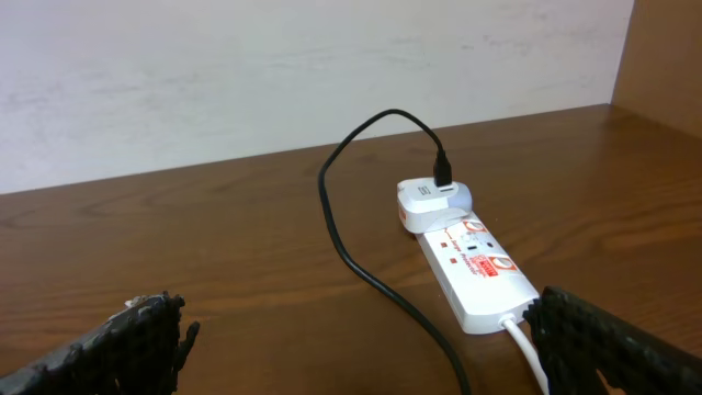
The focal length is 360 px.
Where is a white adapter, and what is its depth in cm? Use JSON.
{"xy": [434, 206], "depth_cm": 33.8}
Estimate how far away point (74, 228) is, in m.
0.472
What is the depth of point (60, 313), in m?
0.340
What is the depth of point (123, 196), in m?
0.537
